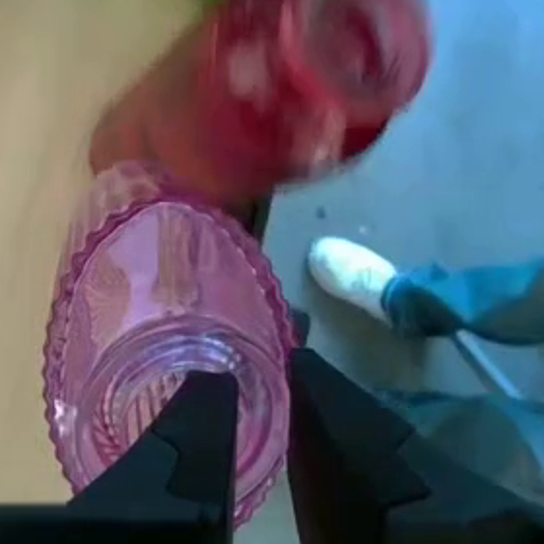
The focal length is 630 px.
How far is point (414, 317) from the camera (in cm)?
117.3
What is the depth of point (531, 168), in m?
1.539
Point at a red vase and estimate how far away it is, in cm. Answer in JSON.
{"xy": [271, 96], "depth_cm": 13.7}
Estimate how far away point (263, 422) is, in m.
0.103
